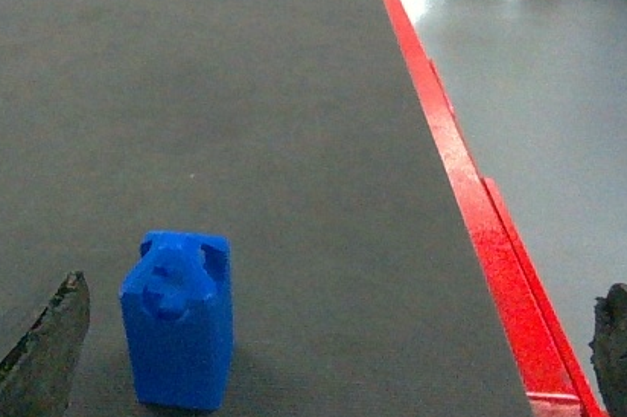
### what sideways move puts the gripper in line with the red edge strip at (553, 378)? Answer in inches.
My estimate is 5.6 in to the right.

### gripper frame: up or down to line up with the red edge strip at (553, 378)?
Move down.

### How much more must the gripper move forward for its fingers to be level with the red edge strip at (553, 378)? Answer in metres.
0.151 m along the approach axis.

